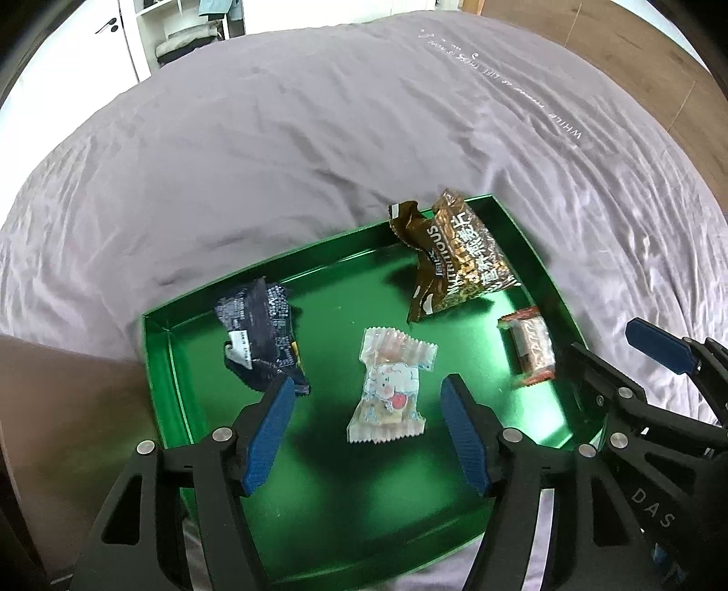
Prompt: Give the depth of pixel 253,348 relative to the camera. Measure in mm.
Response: Approximately 150mm.

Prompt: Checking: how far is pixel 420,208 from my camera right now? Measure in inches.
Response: The camera is 8.5in from pixel 420,208.

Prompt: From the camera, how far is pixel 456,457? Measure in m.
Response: Somewhere near 0.161m.

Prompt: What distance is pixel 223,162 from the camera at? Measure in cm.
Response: Its depth is about 22.7cm.

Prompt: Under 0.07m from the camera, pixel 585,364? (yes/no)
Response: no

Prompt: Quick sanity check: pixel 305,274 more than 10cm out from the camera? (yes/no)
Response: yes

